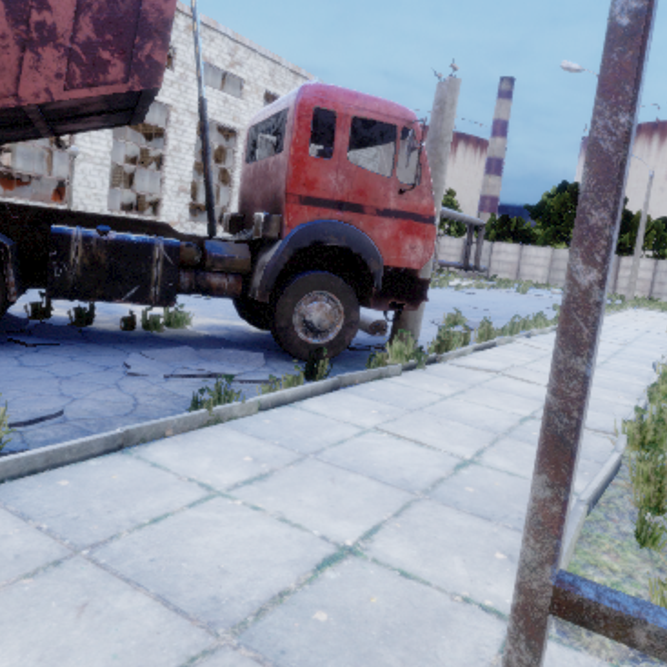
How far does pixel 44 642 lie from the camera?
2458 mm

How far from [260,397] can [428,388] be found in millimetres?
2683

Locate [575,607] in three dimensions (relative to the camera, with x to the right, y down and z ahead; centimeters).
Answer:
(50, 57, 121)

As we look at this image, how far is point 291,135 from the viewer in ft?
24.2

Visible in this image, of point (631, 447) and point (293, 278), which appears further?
point (293, 278)

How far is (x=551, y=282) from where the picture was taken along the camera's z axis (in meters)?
52.9

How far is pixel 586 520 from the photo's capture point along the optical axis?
4125 millimetres

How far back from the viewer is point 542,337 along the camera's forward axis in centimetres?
1471

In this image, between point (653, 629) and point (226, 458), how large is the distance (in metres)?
3.70

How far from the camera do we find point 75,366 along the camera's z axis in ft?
21.9

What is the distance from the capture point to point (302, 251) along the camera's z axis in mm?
8168

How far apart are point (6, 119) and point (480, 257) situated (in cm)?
4807

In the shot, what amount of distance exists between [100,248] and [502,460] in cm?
487

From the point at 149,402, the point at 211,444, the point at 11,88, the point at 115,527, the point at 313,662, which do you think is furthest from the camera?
the point at 11,88

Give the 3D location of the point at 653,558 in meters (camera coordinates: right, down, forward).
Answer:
(2.04, 1.43, 3.67)

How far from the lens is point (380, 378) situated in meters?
7.77

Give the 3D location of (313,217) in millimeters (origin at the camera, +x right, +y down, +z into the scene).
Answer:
(-251, -1549, 7644)

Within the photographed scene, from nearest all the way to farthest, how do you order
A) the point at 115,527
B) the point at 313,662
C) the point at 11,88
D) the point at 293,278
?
1. the point at 313,662
2. the point at 115,527
3. the point at 11,88
4. the point at 293,278

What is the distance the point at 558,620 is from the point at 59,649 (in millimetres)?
2284

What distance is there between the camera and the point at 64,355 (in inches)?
279

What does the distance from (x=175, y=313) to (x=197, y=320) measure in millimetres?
1181

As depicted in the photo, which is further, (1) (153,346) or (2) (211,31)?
(2) (211,31)

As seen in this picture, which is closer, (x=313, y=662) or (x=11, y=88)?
(x=313, y=662)
